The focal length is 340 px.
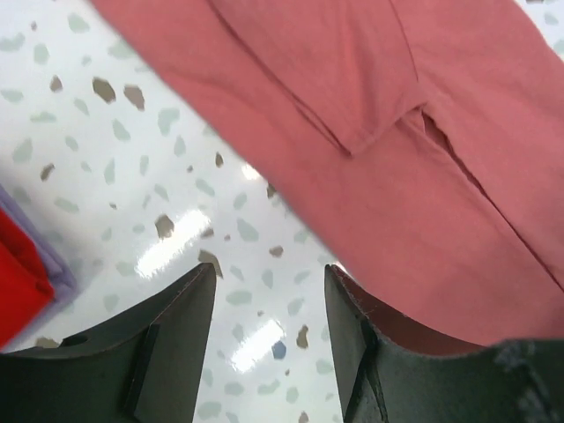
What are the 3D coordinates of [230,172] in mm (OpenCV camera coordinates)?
(-45, -33, 268)

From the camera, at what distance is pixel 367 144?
0.276 meters

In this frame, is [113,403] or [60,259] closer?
[113,403]

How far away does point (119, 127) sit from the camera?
25.8 cm

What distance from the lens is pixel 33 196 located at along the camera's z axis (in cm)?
25.5

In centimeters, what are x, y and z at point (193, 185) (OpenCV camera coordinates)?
(-7.3, -2.2, 26.6)

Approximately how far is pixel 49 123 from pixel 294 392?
0.285 meters

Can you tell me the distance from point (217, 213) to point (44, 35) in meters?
0.180

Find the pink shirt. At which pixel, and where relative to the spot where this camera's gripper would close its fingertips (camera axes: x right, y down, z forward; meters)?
(423,159), offset (0.120, -0.070, 0.133)

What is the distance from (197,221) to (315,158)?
105 millimetres

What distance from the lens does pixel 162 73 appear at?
25.8 centimetres

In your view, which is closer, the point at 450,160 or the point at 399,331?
the point at 399,331

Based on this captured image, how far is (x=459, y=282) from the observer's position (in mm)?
291

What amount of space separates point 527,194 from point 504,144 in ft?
0.158

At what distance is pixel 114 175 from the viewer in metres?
0.260

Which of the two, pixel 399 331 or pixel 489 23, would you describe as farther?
pixel 489 23

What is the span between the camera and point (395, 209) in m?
0.282

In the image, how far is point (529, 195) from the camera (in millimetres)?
292
